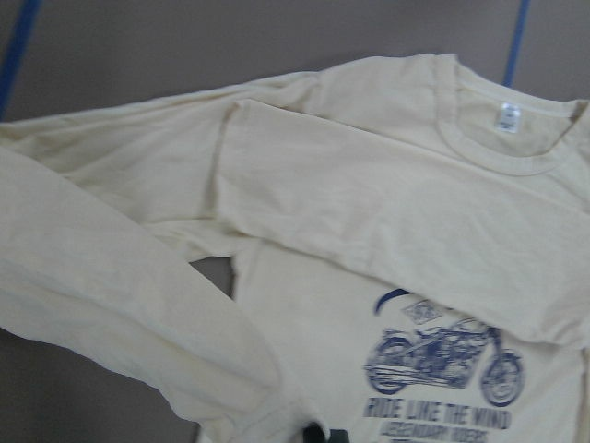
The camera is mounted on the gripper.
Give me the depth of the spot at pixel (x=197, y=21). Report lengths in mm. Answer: Somewhere near 327 millimetres.
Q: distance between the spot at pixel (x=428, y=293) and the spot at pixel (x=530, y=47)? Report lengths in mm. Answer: Estimated: 262 millimetres.
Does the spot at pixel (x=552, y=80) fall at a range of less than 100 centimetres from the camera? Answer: yes
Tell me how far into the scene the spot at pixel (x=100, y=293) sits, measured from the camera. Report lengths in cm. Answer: Roughly 21.1 centimetres.
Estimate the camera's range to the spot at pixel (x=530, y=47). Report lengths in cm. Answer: I'd say 41.9 centimetres.
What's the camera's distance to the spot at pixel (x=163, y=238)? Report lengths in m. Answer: Somewhere near 0.318 metres.
